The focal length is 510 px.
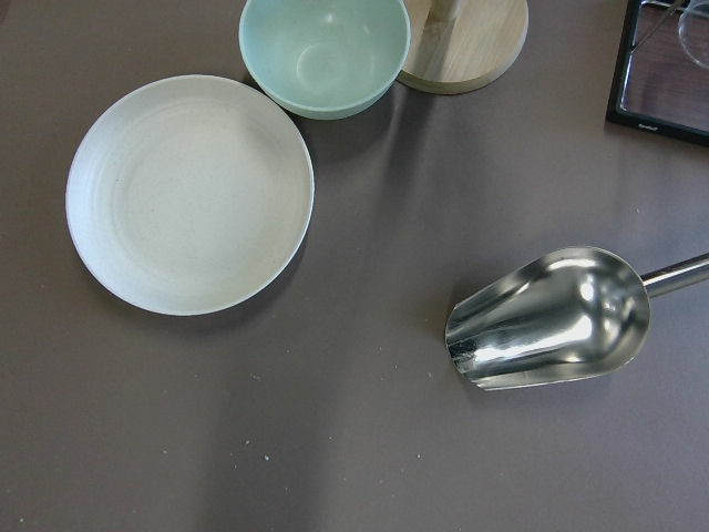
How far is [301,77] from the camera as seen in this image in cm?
45.0

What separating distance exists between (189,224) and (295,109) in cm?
13.2

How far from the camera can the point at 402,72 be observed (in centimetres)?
45.1

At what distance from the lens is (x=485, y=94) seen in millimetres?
455

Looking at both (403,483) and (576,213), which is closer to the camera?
(403,483)

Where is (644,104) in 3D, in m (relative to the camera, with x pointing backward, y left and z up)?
(-0.450, -0.254, 0.140)

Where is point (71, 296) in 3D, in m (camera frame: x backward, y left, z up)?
(-0.422, 0.234, -0.026)

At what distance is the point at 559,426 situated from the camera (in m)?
0.405

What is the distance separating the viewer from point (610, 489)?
0.396 metres

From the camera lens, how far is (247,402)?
1.333 ft

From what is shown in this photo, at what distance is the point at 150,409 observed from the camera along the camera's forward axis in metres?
0.405

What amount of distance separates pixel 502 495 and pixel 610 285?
0.182 metres

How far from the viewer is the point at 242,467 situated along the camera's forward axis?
397 millimetres

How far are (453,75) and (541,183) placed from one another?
12.0 centimetres

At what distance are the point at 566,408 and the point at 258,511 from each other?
25.3 centimetres

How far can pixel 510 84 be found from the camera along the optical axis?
18.00 inches

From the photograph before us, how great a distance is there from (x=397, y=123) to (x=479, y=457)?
0.285 metres

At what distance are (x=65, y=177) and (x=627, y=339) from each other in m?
0.475

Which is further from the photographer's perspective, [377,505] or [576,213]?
[576,213]

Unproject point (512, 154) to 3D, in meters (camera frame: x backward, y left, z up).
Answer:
(-0.445, -0.136, 0.095)
